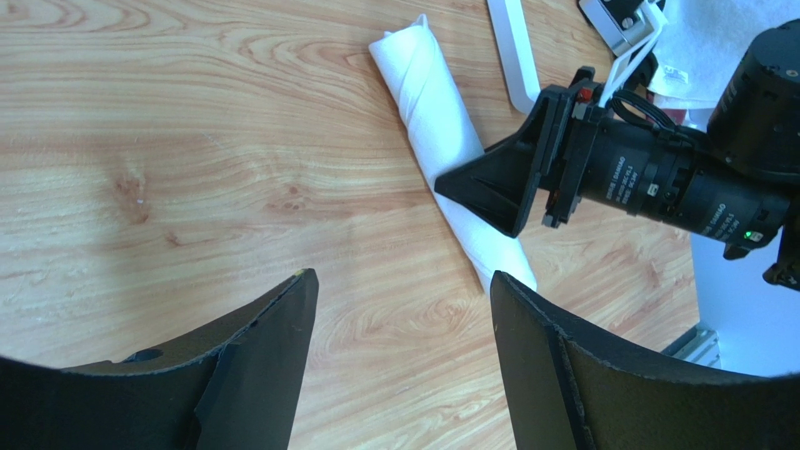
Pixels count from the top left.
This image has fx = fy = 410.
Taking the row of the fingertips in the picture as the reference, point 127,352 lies below it.
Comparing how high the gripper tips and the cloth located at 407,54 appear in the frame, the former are lower.
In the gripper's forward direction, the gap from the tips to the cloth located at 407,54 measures 8 inches.
